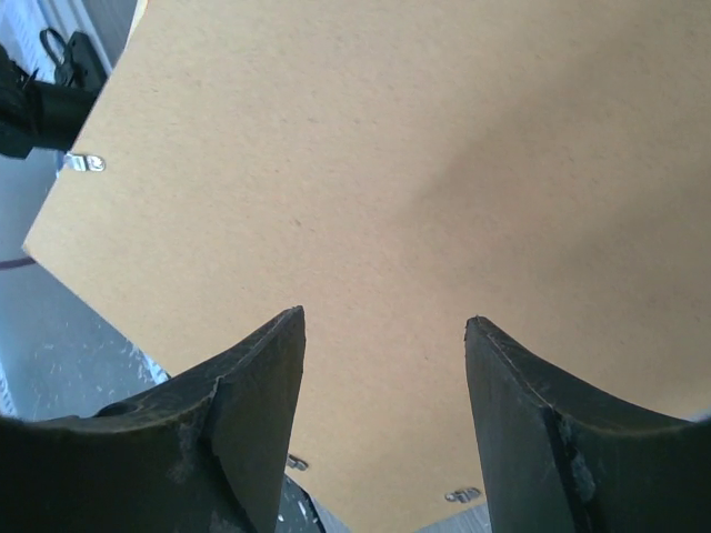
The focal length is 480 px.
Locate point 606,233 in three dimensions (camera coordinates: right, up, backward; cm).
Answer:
(10.6, 1.4, -19.6)

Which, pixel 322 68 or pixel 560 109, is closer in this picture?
pixel 560 109

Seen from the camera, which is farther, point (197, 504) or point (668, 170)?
point (668, 170)

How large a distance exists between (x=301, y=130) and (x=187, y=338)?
153mm

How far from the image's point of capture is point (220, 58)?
0.208 m

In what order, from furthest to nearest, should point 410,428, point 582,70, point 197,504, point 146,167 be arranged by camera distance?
point 410,428
point 146,167
point 582,70
point 197,504

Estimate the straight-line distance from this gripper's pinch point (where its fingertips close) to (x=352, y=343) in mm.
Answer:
113

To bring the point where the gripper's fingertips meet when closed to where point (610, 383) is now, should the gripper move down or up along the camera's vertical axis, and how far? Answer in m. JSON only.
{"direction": "down", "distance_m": 0.040}

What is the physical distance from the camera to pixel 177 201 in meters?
0.253

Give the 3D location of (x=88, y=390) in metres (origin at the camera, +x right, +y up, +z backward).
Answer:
(-0.302, -0.141, -0.565)

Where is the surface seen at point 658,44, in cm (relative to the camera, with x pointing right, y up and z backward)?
(11.1, 8.1, -16.7)

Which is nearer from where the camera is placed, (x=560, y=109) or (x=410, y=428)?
(x=560, y=109)

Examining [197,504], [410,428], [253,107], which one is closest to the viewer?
[197,504]

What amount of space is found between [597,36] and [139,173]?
0.710ft

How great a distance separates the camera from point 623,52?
0.529 ft

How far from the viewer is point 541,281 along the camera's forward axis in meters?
0.212

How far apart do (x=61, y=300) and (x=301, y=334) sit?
55.1cm

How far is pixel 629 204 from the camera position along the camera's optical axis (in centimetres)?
18.4

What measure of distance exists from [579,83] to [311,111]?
0.353ft

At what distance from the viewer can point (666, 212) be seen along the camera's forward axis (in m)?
0.190

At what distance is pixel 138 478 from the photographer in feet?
0.184

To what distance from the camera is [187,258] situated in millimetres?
268

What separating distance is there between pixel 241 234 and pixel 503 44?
0.496ft

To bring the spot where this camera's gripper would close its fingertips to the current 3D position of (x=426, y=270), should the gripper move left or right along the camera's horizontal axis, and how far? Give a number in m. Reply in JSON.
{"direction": "right", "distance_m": 0.026}

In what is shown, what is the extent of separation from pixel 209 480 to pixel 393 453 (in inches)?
9.10

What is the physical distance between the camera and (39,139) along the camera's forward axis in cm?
44.1

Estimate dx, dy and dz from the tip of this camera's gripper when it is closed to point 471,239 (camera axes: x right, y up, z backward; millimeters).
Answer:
(44, 30, -64)
